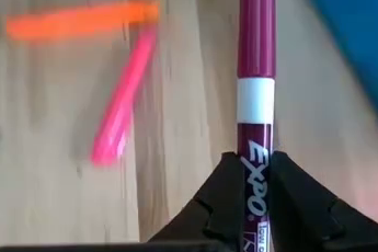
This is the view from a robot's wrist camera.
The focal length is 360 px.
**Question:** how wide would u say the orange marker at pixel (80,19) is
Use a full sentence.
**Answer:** The physical width of the orange marker at pixel (80,19) comes out to 1.8 cm.

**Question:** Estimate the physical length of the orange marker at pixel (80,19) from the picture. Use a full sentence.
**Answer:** Based on the photo, the length of the orange marker at pixel (80,19) is estimated at 8.9 cm.

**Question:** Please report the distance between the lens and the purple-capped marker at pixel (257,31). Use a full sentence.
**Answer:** The distance between the lens and the purple-capped marker at pixel (257,31) is 10.0 cm.

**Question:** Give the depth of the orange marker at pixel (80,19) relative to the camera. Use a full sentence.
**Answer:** The image puts the orange marker at pixel (80,19) at a depth of 21.0 cm.

